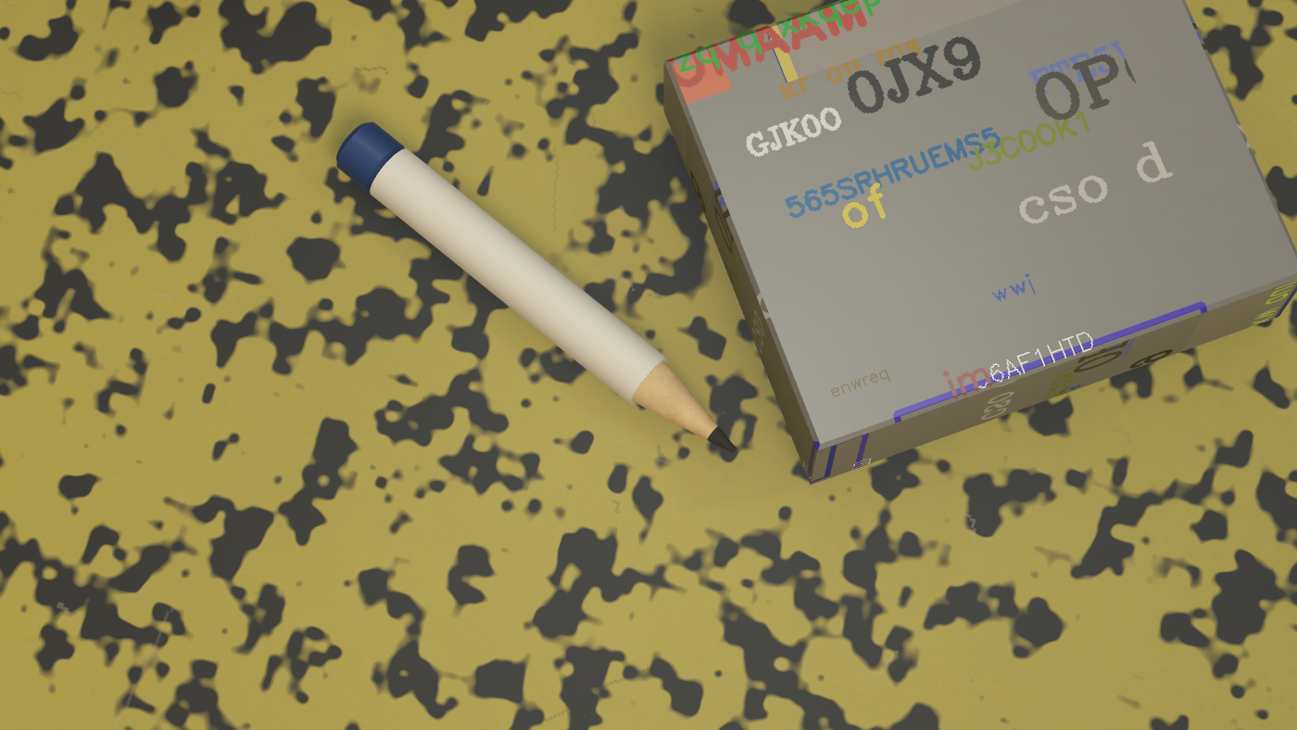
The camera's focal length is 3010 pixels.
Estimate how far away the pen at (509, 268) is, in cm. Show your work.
True span ≈ 8.8 cm
Endpoints: (346, 137), (734, 450)
Span in pixels = √((734 - 346)² + (450 - 137)²) = 499 px
Distance = focal length · true span / span in pixels = 3010 · 8.8 / 499 = 53.1 cm
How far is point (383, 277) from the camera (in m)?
0.535
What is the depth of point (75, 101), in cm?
54.4
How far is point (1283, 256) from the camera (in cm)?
50.8
